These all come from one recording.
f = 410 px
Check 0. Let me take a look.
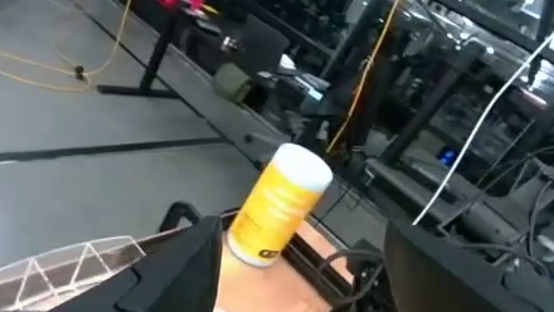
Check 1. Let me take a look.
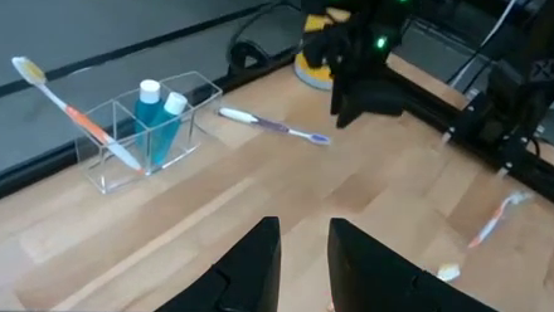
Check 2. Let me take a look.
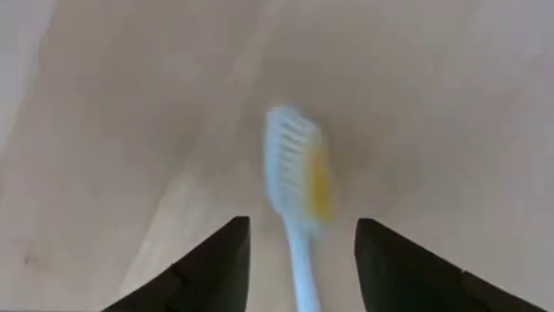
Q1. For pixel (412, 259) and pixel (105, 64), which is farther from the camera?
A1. Pixel (105, 64).

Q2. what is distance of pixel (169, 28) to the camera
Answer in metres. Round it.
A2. 0.1 m.

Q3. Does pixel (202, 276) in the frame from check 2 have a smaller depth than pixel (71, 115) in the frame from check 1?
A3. Yes.

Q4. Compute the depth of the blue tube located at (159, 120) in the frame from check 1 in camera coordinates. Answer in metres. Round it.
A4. 0.5 m.

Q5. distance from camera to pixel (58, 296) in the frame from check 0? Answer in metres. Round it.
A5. 0.5 m.

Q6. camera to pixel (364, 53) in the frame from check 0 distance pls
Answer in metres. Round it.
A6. 3.6 m.

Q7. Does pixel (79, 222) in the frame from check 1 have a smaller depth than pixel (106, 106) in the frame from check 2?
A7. No.

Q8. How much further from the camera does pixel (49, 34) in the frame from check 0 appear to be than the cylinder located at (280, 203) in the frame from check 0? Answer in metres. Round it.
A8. 2.5 m.

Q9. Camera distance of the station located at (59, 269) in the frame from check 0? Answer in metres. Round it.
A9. 0.5 m.

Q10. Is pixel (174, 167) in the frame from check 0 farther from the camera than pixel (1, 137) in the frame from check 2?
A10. Yes.

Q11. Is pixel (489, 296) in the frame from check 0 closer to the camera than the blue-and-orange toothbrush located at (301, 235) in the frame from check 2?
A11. Yes.

